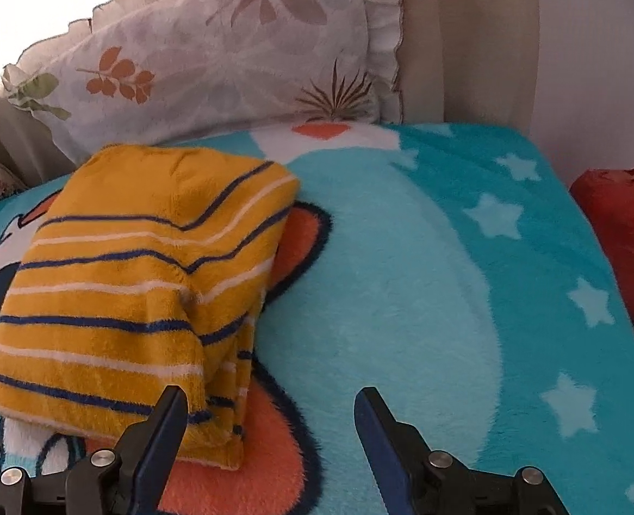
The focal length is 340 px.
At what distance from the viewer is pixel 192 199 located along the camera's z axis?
0.212 m

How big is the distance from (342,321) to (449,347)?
0.068 metres

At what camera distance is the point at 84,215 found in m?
0.200

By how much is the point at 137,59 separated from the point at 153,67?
0.81 inches

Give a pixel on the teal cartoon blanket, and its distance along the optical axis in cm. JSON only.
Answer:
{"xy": [440, 311], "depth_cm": 20.1}

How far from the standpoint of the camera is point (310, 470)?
0.475 ft

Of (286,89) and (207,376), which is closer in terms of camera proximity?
(207,376)

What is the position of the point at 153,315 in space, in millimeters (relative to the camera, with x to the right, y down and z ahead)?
(-77, 26, 143)

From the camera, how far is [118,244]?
6.89 inches

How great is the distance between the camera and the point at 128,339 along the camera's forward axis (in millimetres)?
141

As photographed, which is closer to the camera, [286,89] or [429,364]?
[429,364]

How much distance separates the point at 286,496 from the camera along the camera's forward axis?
136 mm

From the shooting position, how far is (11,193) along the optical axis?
1.247 ft

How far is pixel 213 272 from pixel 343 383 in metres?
0.094

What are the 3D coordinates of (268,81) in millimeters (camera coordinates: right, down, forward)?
(-44, -185, 313)

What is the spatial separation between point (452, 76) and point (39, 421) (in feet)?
1.640

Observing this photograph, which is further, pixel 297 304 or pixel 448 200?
pixel 448 200

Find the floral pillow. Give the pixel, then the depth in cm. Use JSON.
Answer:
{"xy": [222, 44], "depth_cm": 27.3}

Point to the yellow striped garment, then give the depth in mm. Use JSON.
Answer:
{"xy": [135, 289], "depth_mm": 153}

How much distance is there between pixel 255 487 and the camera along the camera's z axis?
0.456ft
